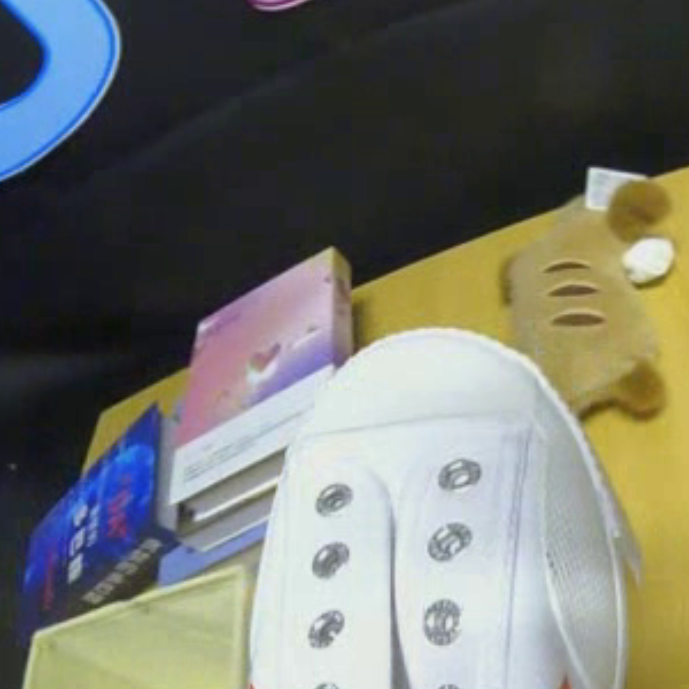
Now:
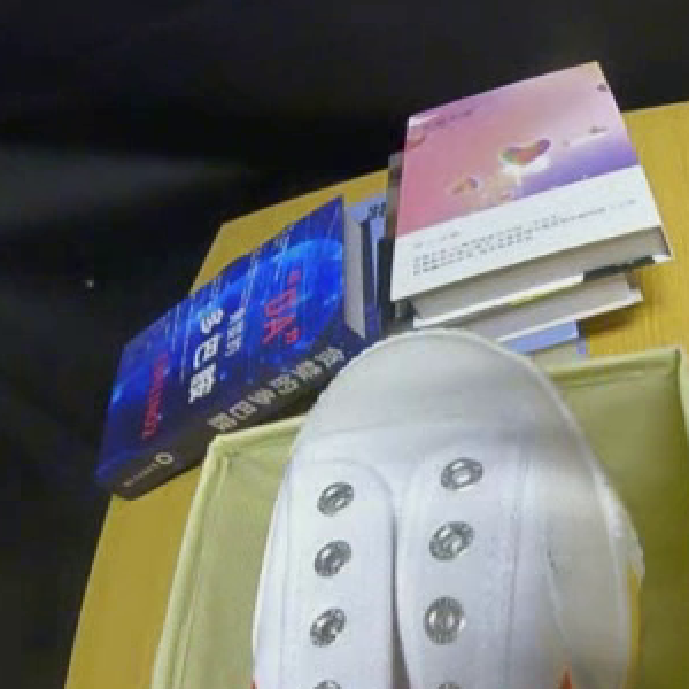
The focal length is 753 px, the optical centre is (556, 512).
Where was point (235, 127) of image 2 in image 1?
[87, 329]
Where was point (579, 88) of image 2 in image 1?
[310, 282]
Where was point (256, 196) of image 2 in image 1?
[124, 383]
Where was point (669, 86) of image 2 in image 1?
[404, 246]
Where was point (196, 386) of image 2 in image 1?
[72, 571]
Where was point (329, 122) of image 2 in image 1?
[158, 316]
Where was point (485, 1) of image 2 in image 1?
[245, 198]
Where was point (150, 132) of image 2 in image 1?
[22, 339]
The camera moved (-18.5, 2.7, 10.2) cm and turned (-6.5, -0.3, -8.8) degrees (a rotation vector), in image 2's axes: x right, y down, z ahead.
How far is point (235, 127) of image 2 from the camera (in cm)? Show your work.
Same point in image 1: (87, 329)
Lens distortion: too large to triangulate
Depth ≈ 62.2 cm
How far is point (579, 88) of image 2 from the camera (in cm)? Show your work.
Same point in image 1: (310, 282)
Lens distortion: too large to triangulate
Depth ≈ 46.5 cm
